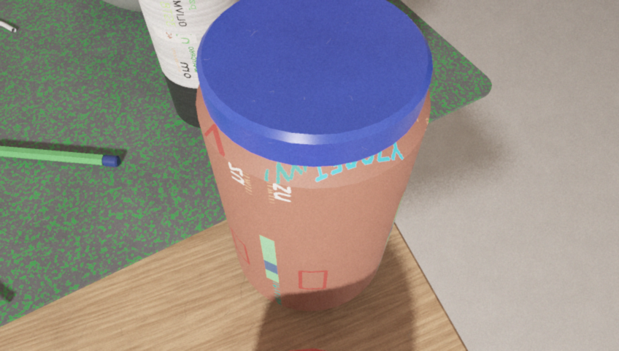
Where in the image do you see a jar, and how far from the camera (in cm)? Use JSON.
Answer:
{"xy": [312, 137], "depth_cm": 13.0}

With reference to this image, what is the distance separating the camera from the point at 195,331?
24.4 cm

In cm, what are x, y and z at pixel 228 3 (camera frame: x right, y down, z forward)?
(-4.5, -9.6, 25.2)

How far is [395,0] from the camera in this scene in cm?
41.1

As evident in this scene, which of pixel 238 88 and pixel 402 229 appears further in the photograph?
pixel 402 229

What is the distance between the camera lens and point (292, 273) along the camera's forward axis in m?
0.201

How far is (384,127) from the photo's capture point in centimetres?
13.3

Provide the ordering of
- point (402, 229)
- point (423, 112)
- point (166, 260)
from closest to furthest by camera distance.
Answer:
point (423, 112) < point (166, 260) < point (402, 229)

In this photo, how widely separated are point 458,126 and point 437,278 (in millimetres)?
539

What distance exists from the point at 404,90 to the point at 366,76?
13 mm

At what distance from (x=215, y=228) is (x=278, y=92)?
6.29 inches

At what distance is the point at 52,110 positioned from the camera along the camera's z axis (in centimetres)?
33.0

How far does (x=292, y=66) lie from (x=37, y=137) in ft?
0.824

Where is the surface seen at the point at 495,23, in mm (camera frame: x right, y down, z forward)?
(731, -596, 1774)

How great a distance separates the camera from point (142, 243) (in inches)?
10.63

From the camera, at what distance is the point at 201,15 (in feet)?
0.808

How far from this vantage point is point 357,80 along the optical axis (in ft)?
0.468

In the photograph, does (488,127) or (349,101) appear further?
(488,127)
